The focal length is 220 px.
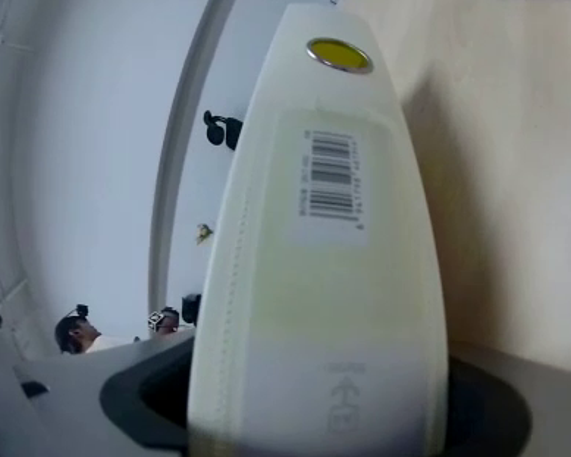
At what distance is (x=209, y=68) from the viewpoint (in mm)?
1453

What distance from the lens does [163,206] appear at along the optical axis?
5.959 ft

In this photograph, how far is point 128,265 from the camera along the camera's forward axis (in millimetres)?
1849

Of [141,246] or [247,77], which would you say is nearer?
[247,77]

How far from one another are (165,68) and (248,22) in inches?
29.10

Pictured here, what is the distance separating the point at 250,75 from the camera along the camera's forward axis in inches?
60.41

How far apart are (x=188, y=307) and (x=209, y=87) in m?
2.08

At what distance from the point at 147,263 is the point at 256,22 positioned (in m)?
2.26

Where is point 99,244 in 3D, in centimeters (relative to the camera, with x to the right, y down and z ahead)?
(-171.2, 15.6, 171.5)

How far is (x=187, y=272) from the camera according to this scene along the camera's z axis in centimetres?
211.1

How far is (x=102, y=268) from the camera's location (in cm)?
180.5

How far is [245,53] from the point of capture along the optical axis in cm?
145.4

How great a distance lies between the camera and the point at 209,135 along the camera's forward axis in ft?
5.04

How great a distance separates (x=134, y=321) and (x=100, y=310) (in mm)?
397

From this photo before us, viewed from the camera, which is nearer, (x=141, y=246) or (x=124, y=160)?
(x=124, y=160)

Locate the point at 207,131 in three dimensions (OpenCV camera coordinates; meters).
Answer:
(-0.578, -0.707, 1.507)

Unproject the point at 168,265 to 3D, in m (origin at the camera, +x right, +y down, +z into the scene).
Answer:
(-1.154, 0.362, 2.041)

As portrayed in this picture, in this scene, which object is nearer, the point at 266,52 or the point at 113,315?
the point at 266,52

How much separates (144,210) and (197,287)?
944 millimetres

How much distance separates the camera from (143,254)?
6.037 feet

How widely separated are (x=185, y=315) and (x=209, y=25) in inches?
105.73
